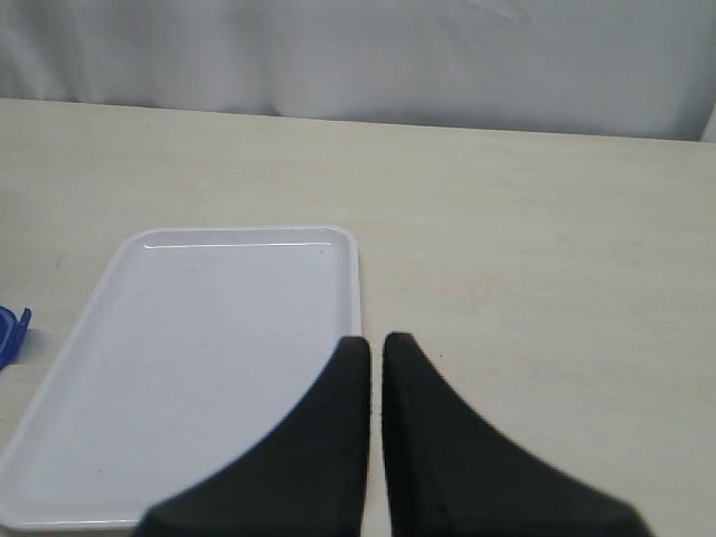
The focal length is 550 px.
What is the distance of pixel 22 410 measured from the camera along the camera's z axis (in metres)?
0.344

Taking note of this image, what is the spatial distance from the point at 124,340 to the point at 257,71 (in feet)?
1.459

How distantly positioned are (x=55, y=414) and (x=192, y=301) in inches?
4.74

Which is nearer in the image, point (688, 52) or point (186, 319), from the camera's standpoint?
point (186, 319)

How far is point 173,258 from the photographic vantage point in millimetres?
471

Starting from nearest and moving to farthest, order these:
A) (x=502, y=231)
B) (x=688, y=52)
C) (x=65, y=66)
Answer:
(x=502, y=231) → (x=688, y=52) → (x=65, y=66)

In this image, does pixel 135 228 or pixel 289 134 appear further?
pixel 289 134

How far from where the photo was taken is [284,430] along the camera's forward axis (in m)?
0.077

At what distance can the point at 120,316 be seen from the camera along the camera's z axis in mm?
413

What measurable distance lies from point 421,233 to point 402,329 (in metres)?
0.129

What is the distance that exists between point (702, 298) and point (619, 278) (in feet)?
0.193

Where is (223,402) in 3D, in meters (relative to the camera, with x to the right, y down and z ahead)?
(-0.084, 0.098, 0.347)

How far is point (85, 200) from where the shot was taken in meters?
0.554

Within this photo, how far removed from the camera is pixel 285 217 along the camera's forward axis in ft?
1.728

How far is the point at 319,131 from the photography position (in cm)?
69.9

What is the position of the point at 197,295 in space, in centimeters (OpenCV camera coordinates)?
(-12.4, 3.9, 43.1)

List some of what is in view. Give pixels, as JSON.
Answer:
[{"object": "lid", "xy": [12, 333]}]

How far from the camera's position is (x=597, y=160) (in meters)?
0.625
